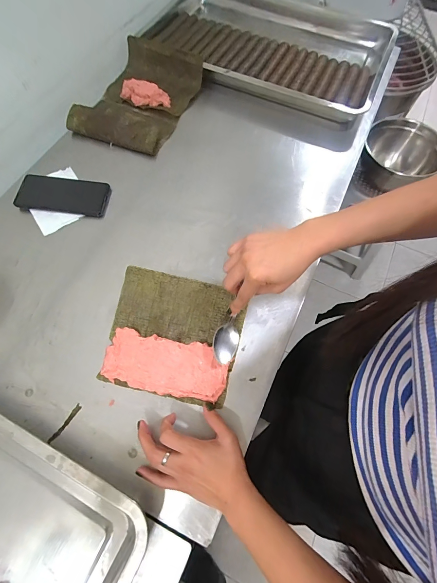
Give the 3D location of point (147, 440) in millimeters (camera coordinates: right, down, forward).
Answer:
(-90, 188, 357)

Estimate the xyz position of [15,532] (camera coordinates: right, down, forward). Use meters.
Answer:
(-0.250, 0.298, 0.350)

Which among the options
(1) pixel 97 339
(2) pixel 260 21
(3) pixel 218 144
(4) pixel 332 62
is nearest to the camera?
(1) pixel 97 339

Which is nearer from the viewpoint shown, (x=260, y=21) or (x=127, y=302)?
(x=127, y=302)

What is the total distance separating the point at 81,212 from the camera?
54.1 centimetres

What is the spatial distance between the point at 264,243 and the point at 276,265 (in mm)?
34

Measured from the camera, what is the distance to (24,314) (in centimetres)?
46.5

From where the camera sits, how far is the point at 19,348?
17.33 inches

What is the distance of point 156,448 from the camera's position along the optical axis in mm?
350

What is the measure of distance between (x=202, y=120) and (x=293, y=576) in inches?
30.08

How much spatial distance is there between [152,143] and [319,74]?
0.434m

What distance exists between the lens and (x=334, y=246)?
0.334 m

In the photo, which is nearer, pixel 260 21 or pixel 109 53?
pixel 260 21

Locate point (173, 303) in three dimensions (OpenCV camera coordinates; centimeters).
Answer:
(-7.3, 2.0, 46.5)

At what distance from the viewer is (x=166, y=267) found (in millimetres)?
501

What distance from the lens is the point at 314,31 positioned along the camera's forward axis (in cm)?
79.1

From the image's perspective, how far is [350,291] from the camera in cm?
133.0

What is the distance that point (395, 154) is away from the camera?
1.030m

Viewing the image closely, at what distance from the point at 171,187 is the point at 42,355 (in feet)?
1.260

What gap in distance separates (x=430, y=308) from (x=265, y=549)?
29.4 centimetres

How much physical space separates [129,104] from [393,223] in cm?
64.0

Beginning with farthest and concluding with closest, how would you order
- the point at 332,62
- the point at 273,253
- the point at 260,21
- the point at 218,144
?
the point at 260,21
the point at 332,62
the point at 218,144
the point at 273,253
